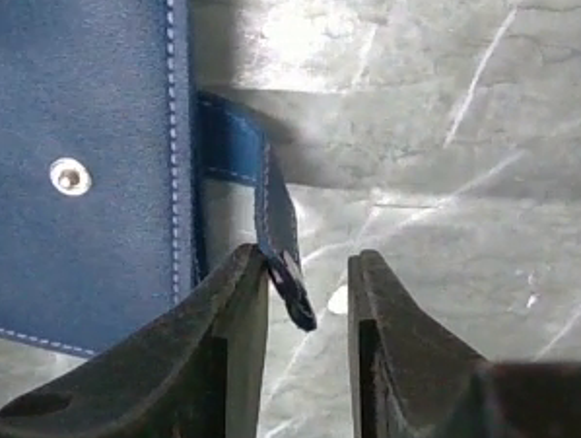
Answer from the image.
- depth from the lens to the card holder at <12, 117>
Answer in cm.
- The camera is separated from the card holder at <12, 117> by 15.6 cm.
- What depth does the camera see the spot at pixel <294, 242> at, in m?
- In camera coordinates, the spot at pixel <294, 242> has a depth of 0.160 m.
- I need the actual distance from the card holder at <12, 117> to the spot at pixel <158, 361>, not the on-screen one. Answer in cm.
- The spot at pixel <158, 361> lies at a distance from the card holder at <12, 117> of about 8.7 cm.
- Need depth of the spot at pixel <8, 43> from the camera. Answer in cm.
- In camera coordinates, the spot at pixel <8, 43> has a depth of 14.7 cm.
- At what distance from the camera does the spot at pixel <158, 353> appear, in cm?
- Relative to the camera, the spot at pixel <158, 353> sits at a depth of 9.2 cm.
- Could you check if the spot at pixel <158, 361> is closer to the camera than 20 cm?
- yes
